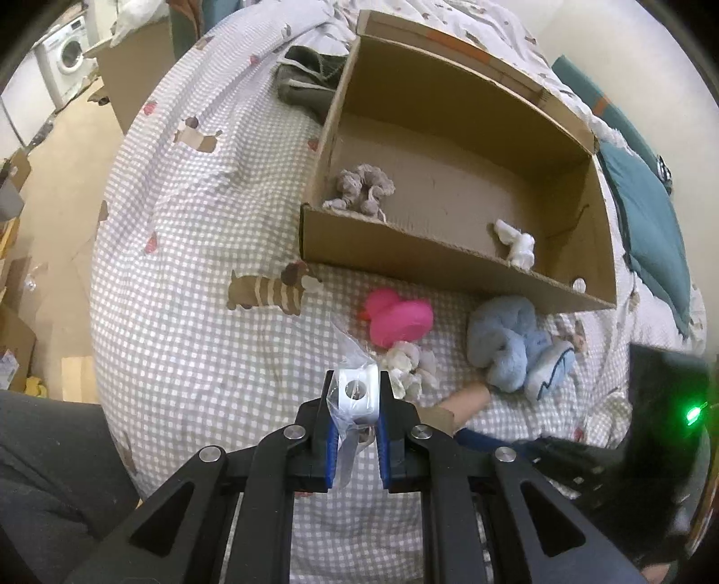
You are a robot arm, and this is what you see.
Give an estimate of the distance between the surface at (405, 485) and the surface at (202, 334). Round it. 17 cm
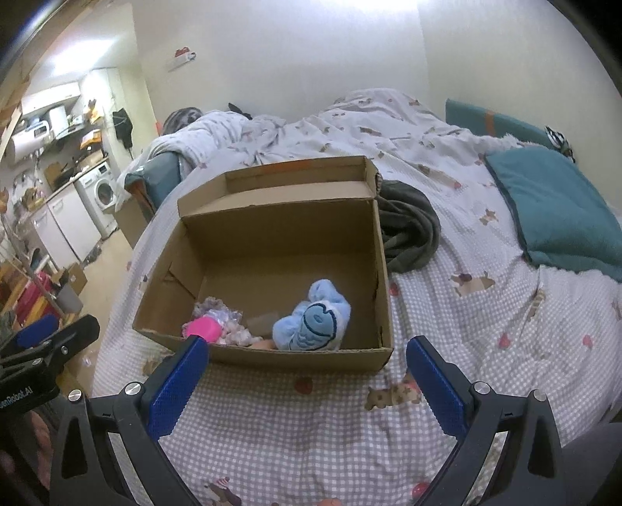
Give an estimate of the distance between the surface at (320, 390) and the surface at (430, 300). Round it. 19 cm
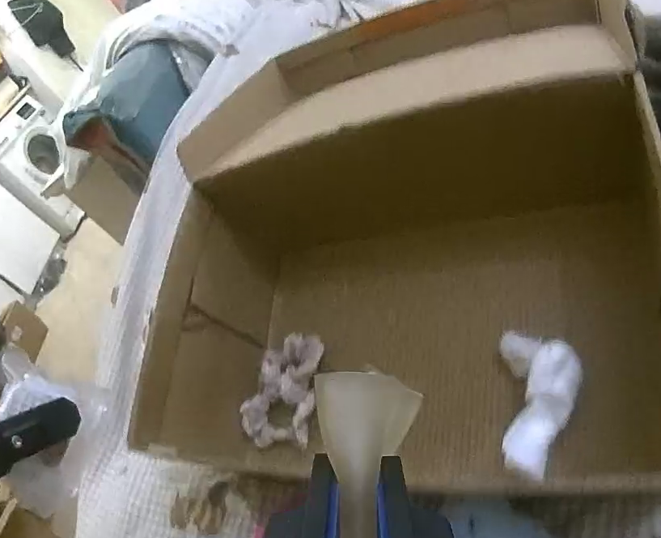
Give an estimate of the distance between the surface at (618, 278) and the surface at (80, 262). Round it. 260 cm
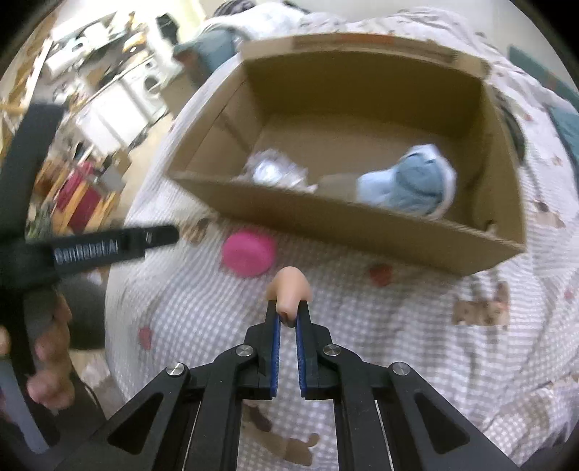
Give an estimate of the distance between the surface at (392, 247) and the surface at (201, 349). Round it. 18 cm
